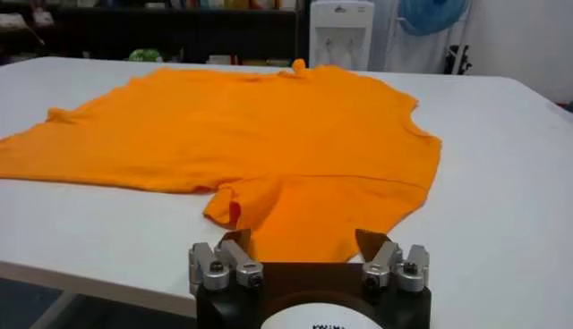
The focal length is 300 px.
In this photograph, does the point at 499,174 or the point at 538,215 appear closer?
the point at 538,215

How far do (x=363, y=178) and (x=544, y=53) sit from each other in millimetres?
1943

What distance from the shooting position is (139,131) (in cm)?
40.5

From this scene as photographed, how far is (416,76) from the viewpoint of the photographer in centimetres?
63.0

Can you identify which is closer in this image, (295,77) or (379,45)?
(295,77)

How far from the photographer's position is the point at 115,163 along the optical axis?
13.16 inches

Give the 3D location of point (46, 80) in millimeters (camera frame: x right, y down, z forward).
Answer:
(-530, -190, 639)

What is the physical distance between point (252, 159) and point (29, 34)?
6.065ft

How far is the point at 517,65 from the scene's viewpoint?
64.93 inches

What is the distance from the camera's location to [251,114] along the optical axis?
1.483ft

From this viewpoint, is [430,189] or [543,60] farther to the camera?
[543,60]

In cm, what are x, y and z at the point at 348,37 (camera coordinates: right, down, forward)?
(28.2, -62.2, 141.8)

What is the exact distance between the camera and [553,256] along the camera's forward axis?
22.2 cm

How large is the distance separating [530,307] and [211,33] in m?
2.028

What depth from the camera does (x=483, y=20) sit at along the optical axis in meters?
1.571

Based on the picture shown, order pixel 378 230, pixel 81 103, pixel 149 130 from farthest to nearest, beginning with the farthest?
1. pixel 81 103
2. pixel 149 130
3. pixel 378 230

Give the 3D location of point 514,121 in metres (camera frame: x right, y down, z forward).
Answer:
(0.328, -0.068, 0.430)

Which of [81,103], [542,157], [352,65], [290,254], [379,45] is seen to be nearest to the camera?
[290,254]

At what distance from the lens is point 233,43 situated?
1869 millimetres

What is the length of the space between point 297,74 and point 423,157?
1.165ft

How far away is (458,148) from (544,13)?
69.35 inches

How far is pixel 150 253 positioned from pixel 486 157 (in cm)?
36.4

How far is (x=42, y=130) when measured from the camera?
0.409m
